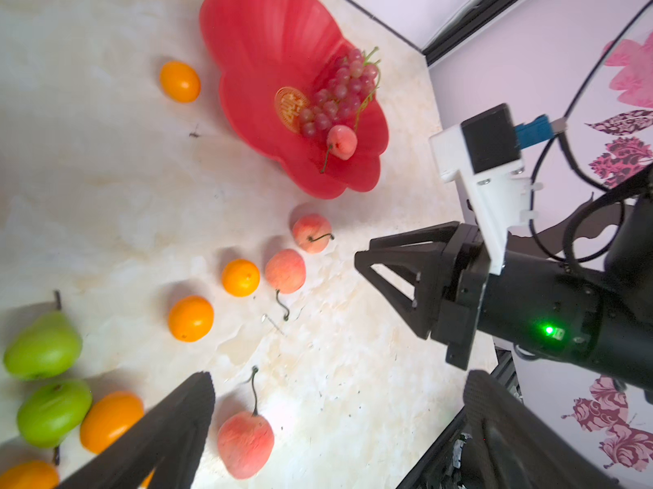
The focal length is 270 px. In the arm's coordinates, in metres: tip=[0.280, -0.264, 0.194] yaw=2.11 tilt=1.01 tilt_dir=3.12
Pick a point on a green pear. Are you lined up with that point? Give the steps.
Green pear: at (43, 353)
Going straight down, the gripper lands at: (189, 358)
Error right in the image ≈ -0.084 m
Error up in the image ≈ 0.008 m
Image right, in the arm's axes = (cos(yaw), sin(yaw)) = (cos(2.11), sin(2.11)) = (-0.513, 0.858)
Image up, in the arm's axes = (-sin(yaw), cos(yaw)) = (-0.858, -0.513)
Move = error right · image right + error up · image up = -0.084 · (-0.513, 0.858) + 0.008 · (-0.858, -0.513) = (0.036, -0.076) m
Goal = tip + move = (0.280, -0.264) + (0.036, -0.076) = (0.316, -0.340) m
Length of the move = √(0.036² + (-0.076)²) = 0.084 m
Lined up (within 0.02 m)? 0.084 ≥ 0.02, so no
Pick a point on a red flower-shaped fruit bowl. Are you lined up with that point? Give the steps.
Red flower-shaped fruit bowl: at (276, 43)
Going straight down, the gripper lands at: (189, 358)
Error right in the image ≈ 0.041 m
Error up in the image ≈ 0.339 m
Image right, in the arm's axes = (cos(yaw), sin(yaw)) = (cos(2.11), sin(2.11)) = (-0.513, 0.858)
Image up, in the arm's axes = (-sin(yaw), cos(yaw)) = (-0.858, -0.513)
Move = error right · image right + error up · image up = 0.041 · (-0.513, 0.858) + 0.339 · (-0.858, -0.513) = (-0.312, -0.139) m
Goal = tip + move = (0.280, -0.264) + (-0.312, -0.139) = (-0.032, -0.403) m
Length of the move = √((-0.312)² + (-0.139)²) = 0.342 m
Lined up (within 0.02 m)? 0.342 ≥ 0.02, so no
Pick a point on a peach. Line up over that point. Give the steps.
Peach: at (312, 230)
Going straight down, the gripper lands at: (189, 358)
Error right in the image ≈ 0.095 m
Error up in the image ≈ 0.117 m
Image right, in the arm's axes = (cos(yaw), sin(yaw)) = (cos(2.11), sin(2.11)) = (-0.513, 0.858)
Image up, in the arm's axes = (-sin(yaw), cos(yaw)) = (-0.858, -0.513)
Move = error right · image right + error up · image up = 0.095 · (-0.513, 0.858) + 0.117 · (-0.858, -0.513) = (-0.149, 0.021) m
Goal = tip + move = (0.280, -0.264) + (-0.149, 0.021) = (0.131, -0.243) m
Length of the move = √((-0.149)² + 0.021²) = 0.150 m
Lined up before moving (within 0.02 m)? 0.150 ≥ 0.02, so no
